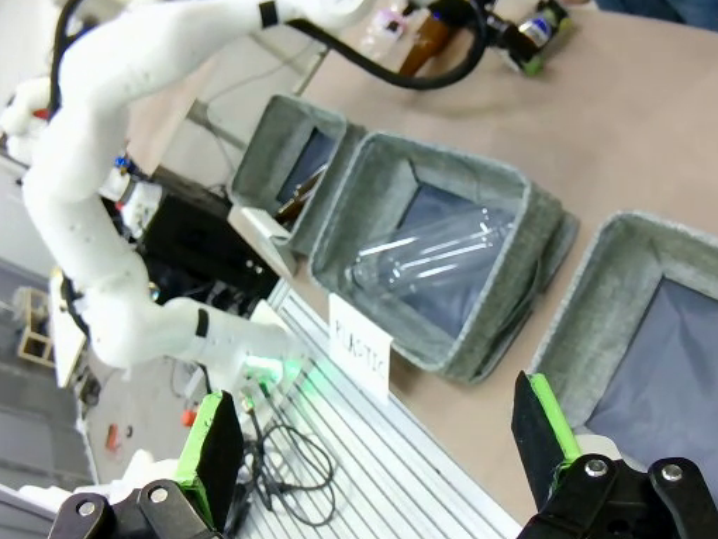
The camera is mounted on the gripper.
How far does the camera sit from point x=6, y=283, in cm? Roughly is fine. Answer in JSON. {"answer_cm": 460}
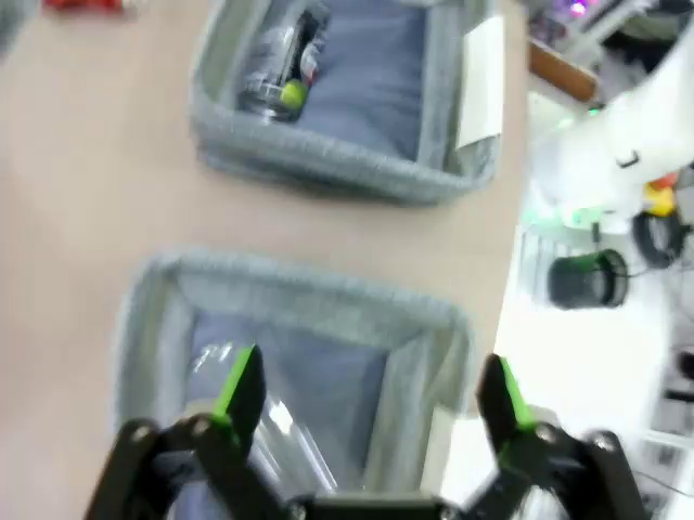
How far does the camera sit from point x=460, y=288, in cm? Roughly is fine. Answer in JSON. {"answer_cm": 35}
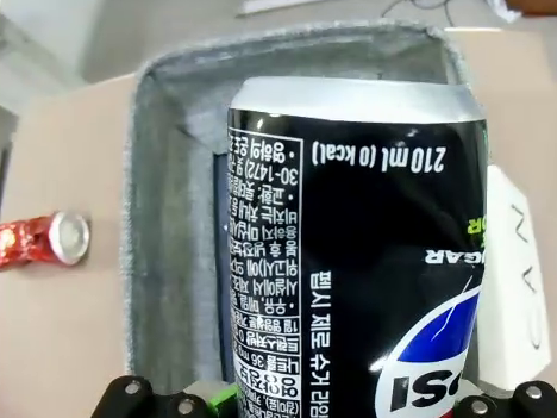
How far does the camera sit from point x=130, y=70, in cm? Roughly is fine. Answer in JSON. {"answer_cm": 164}
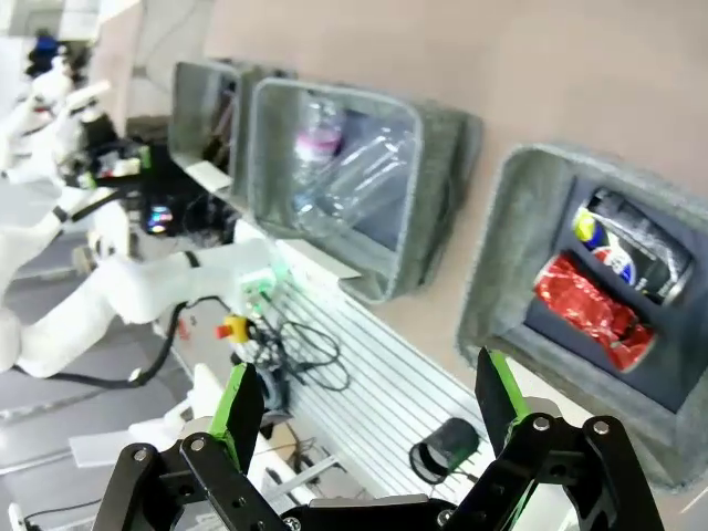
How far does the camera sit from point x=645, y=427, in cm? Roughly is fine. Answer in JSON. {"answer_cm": 30}
